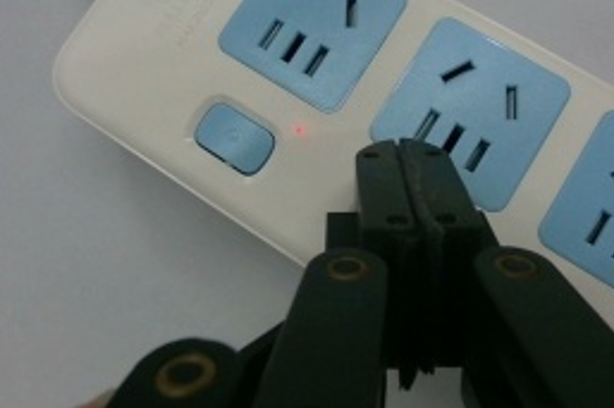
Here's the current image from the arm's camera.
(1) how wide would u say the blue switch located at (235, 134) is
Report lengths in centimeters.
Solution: 1.1 cm
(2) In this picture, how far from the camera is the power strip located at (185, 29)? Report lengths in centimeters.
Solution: 12.4 cm
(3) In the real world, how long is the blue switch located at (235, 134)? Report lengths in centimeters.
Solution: 1.8 cm
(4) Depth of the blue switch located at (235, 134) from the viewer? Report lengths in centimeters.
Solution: 11.8 cm
